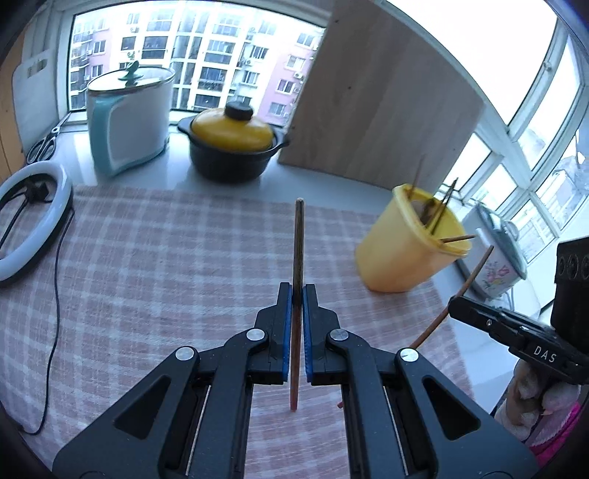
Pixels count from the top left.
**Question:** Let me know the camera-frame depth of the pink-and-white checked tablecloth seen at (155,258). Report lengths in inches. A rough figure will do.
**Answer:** 9

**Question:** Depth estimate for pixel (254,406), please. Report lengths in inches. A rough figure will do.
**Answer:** 7

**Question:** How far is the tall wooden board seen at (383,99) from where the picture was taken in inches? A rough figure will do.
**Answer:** 16

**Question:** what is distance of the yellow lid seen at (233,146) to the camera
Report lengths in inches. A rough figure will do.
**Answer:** 12

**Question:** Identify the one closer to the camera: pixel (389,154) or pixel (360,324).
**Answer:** pixel (360,324)

